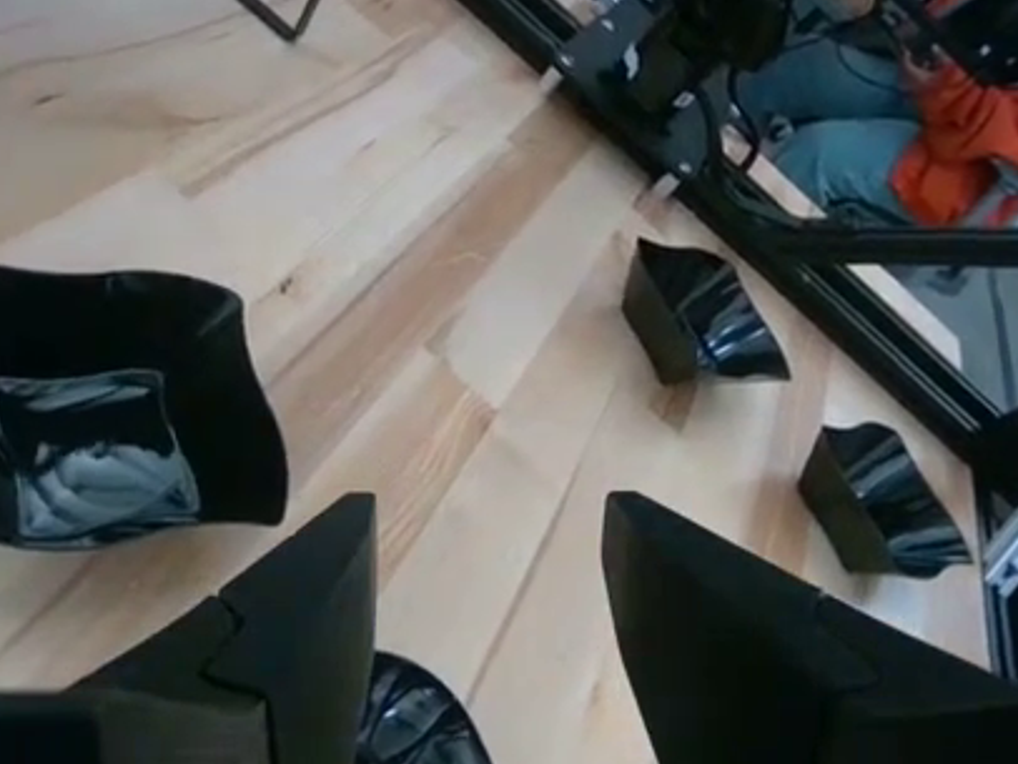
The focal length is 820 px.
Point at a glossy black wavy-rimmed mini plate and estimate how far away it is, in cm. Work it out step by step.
Pixel: (893, 532)
Endpoints: (828, 428), (920, 578)
Span in pixels = √((920 - 828)² + (578 - 428)²) = 176 px
Physical span ≈ 8.7 cm
Depth = focal length · physical span / span in pixels = 820 · 8.7 / 176 = 40.5 cm
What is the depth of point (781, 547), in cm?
41.3
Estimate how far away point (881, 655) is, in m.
0.06
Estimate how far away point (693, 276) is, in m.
0.46
